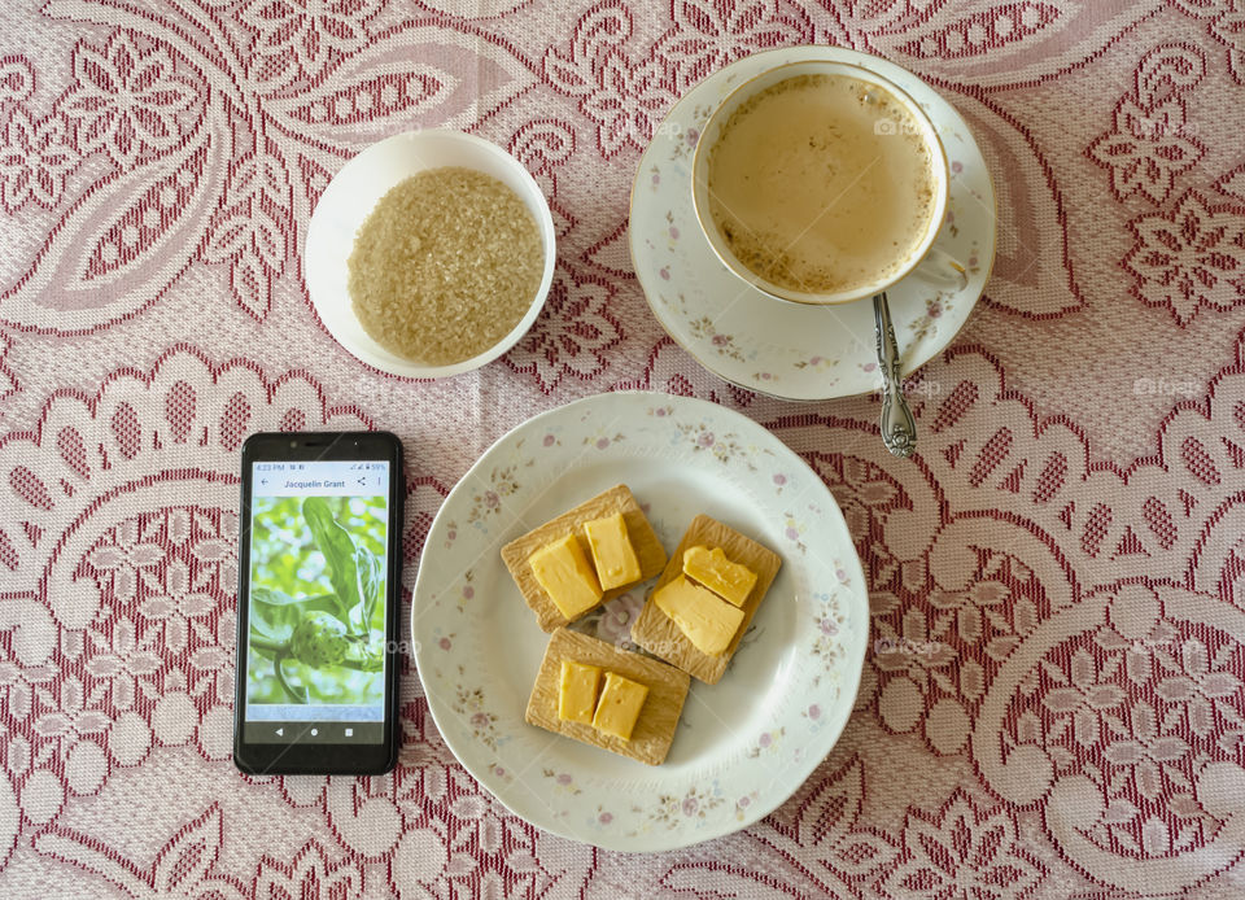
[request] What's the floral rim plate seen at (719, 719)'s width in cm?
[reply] The floral rim plate seen at (719, 719) measures 19.2 cm across.
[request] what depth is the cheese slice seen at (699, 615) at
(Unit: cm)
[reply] The distance from the camera to the cheese slice seen at (699, 615) is 51.1 cm.
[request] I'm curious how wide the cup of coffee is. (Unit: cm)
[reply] The physical width of the cup of coffee comes out to 9.7 cm.
